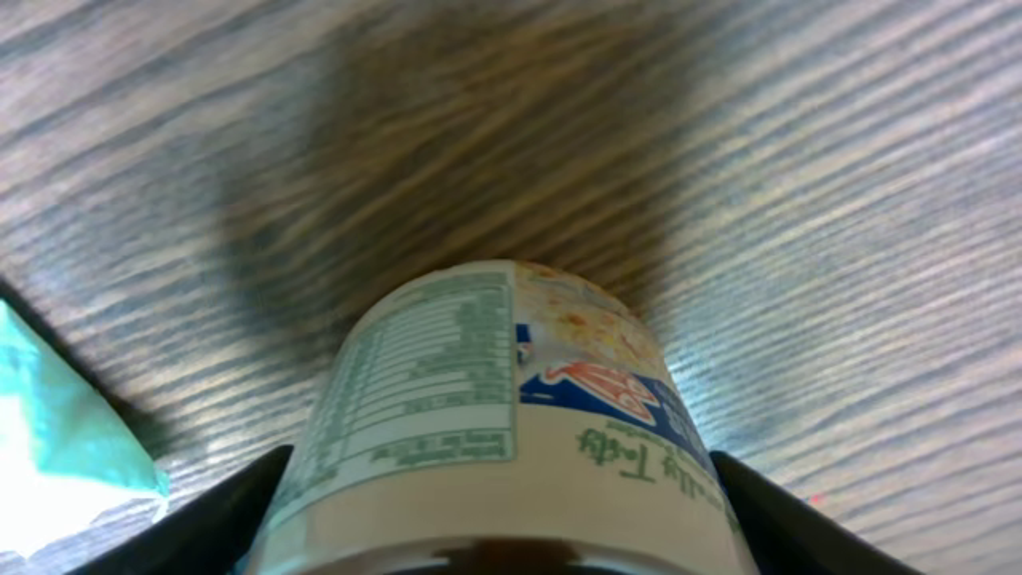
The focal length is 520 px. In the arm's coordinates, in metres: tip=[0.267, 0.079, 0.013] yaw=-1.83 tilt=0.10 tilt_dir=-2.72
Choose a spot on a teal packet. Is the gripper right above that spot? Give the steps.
Teal packet: pixel (75, 463)
Where the gripper would land: (500, 401)
Error right in the picture ≈ -0.081 m
Error up in the picture ≈ 0.000 m
Picture right, in the arm's axes = (cos(yaw), sin(yaw)) = (cos(-1.83), sin(-1.83)) = (-0.256, -0.967)
Picture up, in the arm's axes = (-sin(yaw), cos(yaw)) = (0.967, -0.256)
Move = error right × picture right + error up × picture up = -0.081 × (-0.256, -0.967) + 0.000 × (0.967, -0.256) = (0.021, 0.078) m
Target = tip + move = (0.267, 0.079) + (0.021, 0.078) = (0.288, 0.157) m
Length of the move = √(0.021² + 0.078²) = 0.081 m
Lined up (within 0.02 m)? 0.081 ≥ 0.02, so no
